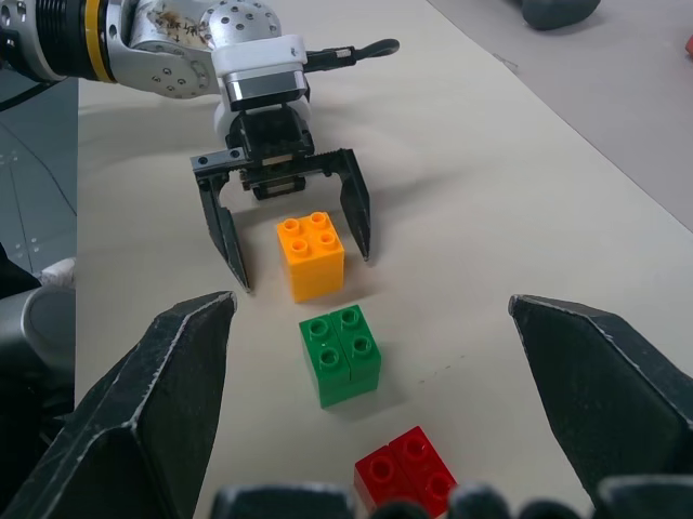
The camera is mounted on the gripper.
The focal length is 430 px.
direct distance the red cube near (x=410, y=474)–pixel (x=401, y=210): 17 centimeters
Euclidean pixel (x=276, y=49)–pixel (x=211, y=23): 6 centimeters
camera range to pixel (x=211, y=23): 26 centimeters
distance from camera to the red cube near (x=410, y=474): 17 centimeters
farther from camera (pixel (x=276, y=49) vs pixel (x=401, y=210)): Pixel (x=401, y=210)
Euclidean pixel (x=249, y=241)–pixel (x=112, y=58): 15 centimeters
